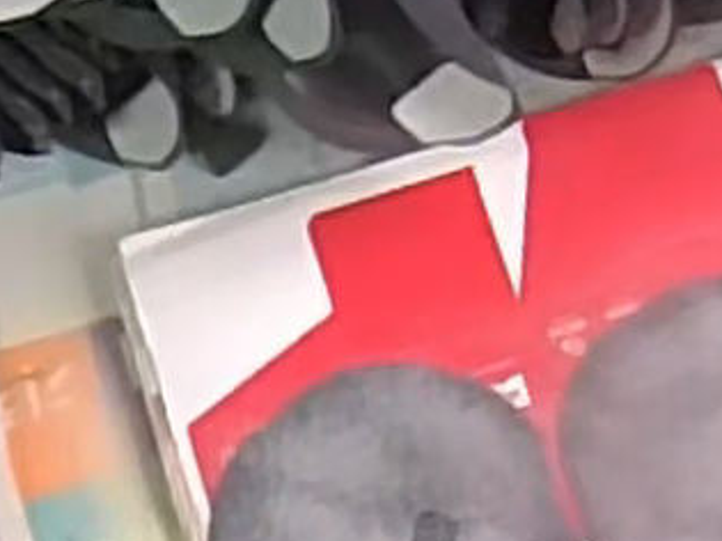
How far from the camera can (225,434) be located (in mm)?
775

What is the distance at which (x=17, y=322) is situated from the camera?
2.699 ft

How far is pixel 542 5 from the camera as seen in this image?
77.8 centimetres

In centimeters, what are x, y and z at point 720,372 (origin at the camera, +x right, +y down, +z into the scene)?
(15.7, 4.4, 75.7)

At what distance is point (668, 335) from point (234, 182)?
215mm

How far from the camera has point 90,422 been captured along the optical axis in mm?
803

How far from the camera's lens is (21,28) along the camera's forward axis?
75.2 centimetres

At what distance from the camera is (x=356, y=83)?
76.2 centimetres

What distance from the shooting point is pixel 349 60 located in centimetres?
75.6

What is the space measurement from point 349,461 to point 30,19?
0.223 meters

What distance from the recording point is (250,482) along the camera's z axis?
30.11 inches

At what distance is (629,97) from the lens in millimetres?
811

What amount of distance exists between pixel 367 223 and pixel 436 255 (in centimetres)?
3.4

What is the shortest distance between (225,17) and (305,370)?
0.513 feet

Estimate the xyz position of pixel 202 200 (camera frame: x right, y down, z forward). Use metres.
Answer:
(-0.072, -0.032, 0.833)

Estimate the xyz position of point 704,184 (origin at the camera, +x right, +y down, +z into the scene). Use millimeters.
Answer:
(156, -39, 792)
